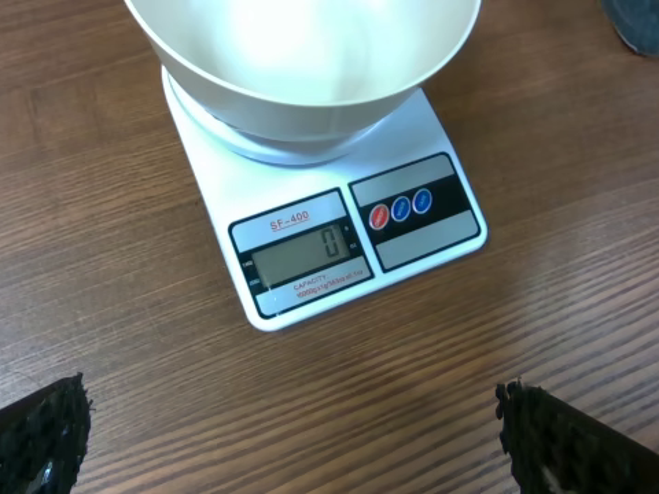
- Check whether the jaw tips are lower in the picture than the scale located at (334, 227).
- Yes.
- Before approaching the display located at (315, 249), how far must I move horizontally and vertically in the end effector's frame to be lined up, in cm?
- You'd move 0.6 cm to the right and 3.7 cm down.
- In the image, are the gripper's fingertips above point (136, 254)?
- No.
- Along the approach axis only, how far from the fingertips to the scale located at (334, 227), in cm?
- Close to 16.0 cm.
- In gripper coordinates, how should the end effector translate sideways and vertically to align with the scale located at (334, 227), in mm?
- The alignment correction needed for the scale located at (334, 227) in gripper coordinates is 17 mm to the right and 27 mm down.
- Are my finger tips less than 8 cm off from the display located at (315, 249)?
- No
